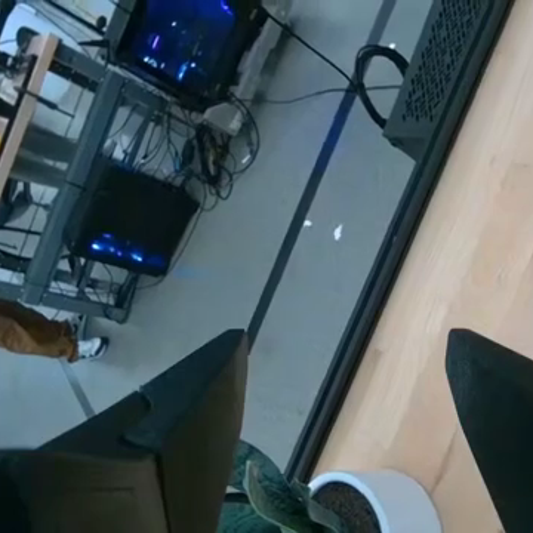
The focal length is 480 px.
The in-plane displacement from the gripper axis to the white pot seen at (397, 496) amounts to 5.8 cm to the right and 23.2 cm down.
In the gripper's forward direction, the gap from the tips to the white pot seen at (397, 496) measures 18.8 cm.
